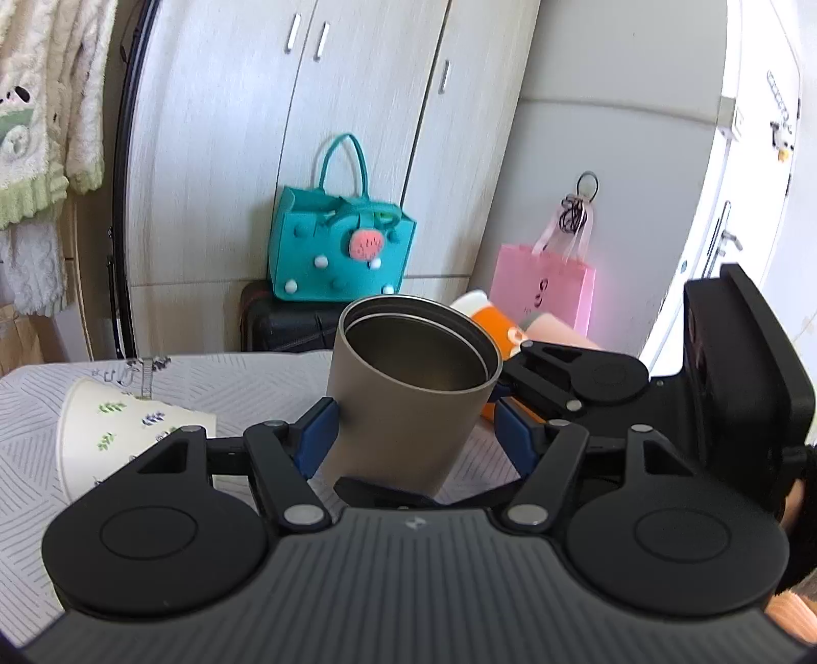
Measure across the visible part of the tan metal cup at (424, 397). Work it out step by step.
Real span ≈ 6.6 cm
Edges: (328, 380), (482, 408)
Span in the image = sqrt((482 - 328)^2 + (408 - 380)^2) = 157 px
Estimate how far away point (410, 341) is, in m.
0.199
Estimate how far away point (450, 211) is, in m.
1.112
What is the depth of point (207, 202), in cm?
72.1
